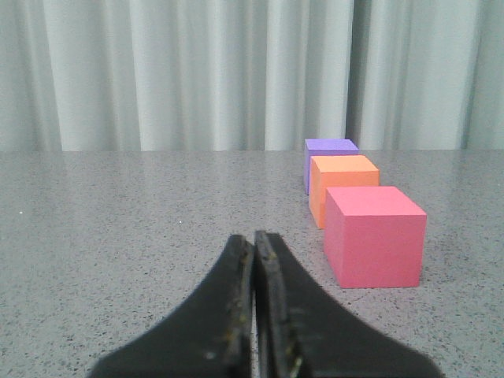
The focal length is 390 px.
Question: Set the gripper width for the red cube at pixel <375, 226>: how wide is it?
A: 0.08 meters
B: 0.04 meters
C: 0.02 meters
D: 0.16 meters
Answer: A: 0.08 meters

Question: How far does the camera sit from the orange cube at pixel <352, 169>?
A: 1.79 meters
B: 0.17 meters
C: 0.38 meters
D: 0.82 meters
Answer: C: 0.38 meters

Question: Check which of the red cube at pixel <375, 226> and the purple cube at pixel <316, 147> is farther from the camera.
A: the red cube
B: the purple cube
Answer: B: the purple cube

